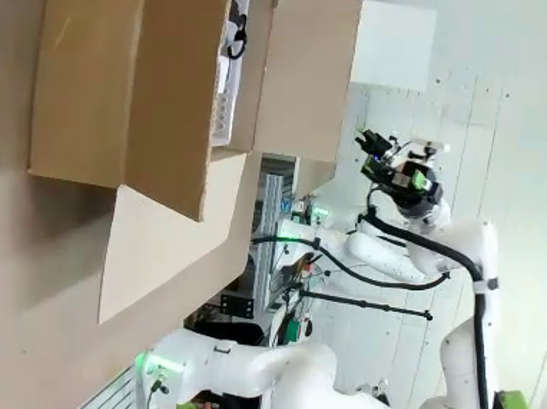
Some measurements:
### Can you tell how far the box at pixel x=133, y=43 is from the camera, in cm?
Approx. 37.7 centimetres.

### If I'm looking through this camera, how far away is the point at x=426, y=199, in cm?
Approx. 86.2 centimetres.

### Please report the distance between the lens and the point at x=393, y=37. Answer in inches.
Approx. 87.1 inches.

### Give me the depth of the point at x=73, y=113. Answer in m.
Approx. 0.404 metres.

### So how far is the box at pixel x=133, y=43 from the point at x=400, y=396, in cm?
Approx. 373.6 centimetres.

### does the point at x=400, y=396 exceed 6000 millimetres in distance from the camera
No.

